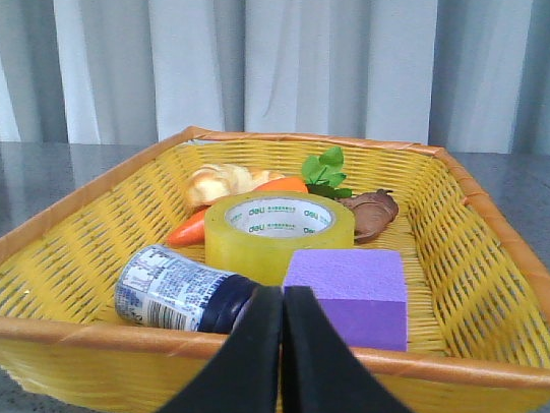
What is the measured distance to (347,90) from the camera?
71.0cm

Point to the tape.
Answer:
(278, 235)

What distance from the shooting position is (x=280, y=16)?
0.66 m

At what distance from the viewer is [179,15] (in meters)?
0.68

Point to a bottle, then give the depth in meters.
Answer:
(179, 294), 0.274 meters

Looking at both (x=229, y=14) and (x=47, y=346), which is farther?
(x=229, y=14)

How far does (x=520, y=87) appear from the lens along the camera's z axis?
69.3 cm

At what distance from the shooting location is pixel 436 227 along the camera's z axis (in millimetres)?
395

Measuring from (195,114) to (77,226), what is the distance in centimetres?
43.6

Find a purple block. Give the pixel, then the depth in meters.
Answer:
(352, 292), 0.232 meters

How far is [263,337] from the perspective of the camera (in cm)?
8.9

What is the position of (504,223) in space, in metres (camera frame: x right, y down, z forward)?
(0.142, 0.010, 0.306)

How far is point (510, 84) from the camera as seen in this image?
67.3 centimetres

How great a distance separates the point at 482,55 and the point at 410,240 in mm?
361

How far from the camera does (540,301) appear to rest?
0.22 m

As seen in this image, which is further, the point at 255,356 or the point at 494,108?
the point at 494,108

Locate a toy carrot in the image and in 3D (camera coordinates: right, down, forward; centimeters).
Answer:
[190,231], at (-7.1, 2.1, 42.2)

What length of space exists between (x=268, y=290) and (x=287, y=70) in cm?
61.7

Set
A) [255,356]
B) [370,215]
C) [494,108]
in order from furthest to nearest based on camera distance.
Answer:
[494,108], [370,215], [255,356]

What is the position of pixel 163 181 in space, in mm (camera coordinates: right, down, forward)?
(-95, -21, 426)

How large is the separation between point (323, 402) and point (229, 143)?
47.7cm
